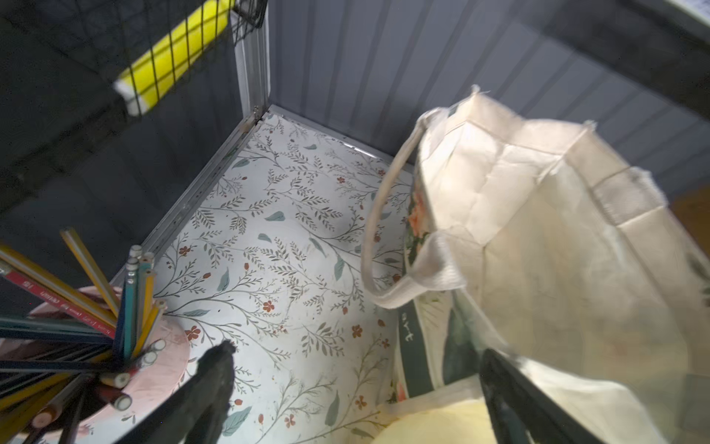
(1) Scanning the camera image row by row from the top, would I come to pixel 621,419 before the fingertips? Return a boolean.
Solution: False
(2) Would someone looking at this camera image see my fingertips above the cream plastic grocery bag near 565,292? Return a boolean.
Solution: False
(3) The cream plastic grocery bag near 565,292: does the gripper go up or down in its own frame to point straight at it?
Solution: Down
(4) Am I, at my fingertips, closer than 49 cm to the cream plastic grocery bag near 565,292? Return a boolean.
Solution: True
